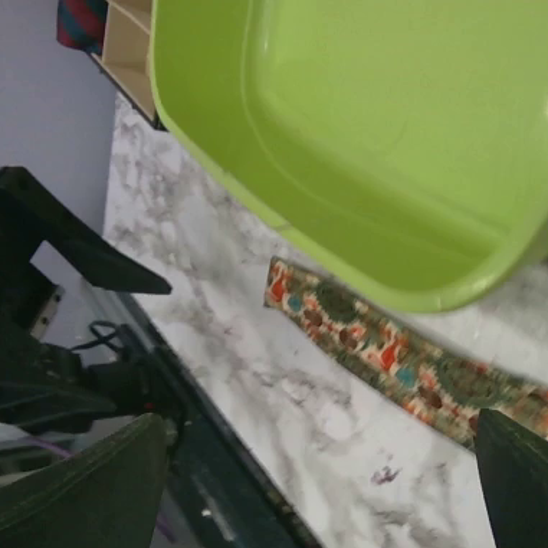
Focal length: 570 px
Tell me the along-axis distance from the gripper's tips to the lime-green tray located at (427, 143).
0.203 metres
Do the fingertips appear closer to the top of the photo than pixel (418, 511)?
yes
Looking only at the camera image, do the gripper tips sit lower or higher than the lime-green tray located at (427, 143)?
lower
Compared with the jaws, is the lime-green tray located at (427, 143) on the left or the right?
right
